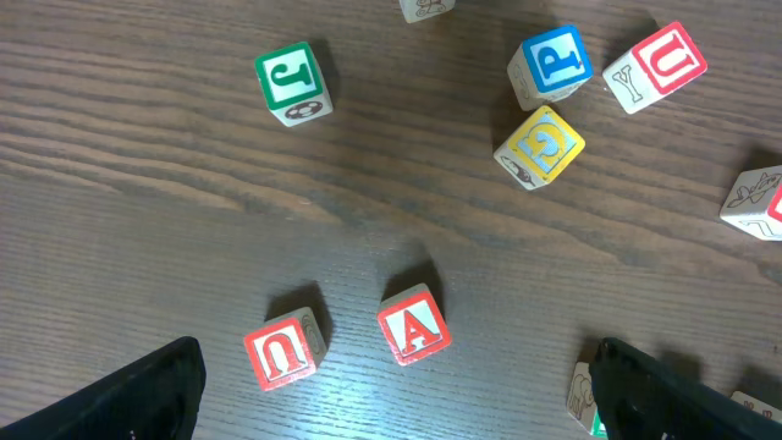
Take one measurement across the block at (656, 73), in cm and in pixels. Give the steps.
Physical size ≈ 2.9 cm
Edge pixels: (638, 44), (669, 93)
Size in pixels = sqrt((669 - 638)^2 + (93 - 44)^2) = 58 px
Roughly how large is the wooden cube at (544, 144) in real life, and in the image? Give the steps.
Physical size ≈ 3.6 cm
Edge pixels: (514, 175), (566, 123)
Size in pixels = sqrt((566 - 514)^2 + (175 - 123)^2) = 74 px
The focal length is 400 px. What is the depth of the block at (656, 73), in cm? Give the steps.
Depth = focal length * physical size / size in pixels = 400 * 2.9 / 58 = 20.0 cm
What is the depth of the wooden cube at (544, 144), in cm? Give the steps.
Depth = focal length * physical size / size in pixels = 400 * 3.6 / 74 = 19.5 cm
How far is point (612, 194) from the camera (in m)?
0.229
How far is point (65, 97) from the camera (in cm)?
23.6
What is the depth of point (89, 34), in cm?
23.7
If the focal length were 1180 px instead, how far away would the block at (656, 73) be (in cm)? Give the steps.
Depth = focal length * physical size / size in pixels = 1180 * 2.9 / 58 = 59.0 cm
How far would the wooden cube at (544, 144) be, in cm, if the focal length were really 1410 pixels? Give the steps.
Depth = focal length * physical size / size in pixels = 1410 * 3.6 / 74 = 68.6 cm
